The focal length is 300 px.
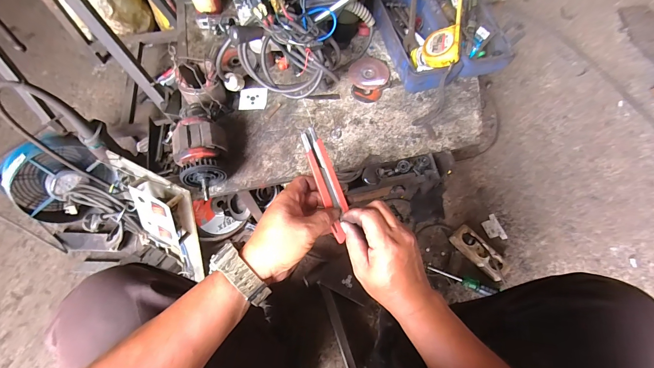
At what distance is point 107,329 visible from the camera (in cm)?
30.7

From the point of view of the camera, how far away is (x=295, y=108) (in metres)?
0.65

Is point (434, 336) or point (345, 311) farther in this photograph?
point (345, 311)

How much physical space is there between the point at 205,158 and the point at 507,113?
0.97 meters

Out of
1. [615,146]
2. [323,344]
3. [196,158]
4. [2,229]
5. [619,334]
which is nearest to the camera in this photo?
[619,334]

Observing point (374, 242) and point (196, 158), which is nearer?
point (374, 242)

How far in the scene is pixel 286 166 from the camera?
0.59 meters

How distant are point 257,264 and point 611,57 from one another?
1450 mm

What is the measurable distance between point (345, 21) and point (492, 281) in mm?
739

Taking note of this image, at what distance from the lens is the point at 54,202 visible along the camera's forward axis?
69.9cm

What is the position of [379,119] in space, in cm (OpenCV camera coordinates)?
(11.3, -13.8, 64.0)

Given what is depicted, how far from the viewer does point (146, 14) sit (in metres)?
1.05

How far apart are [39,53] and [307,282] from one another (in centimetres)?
128.6

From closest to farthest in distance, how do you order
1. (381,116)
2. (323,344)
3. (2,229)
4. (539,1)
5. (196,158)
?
(196,158)
(381,116)
(323,344)
(2,229)
(539,1)

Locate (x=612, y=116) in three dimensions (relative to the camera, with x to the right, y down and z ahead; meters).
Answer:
(0.946, -0.224, 0.991)

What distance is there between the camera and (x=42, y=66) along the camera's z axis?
1.06 metres

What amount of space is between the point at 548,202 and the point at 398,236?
31.41 inches

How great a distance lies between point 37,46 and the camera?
3.654ft

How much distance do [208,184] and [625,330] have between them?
1.940ft

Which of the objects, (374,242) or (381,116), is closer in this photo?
(374,242)

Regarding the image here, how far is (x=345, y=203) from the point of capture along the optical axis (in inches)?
15.38

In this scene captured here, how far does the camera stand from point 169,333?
27.8cm

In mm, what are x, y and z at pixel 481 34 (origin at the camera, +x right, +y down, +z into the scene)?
(324, -312, 626)
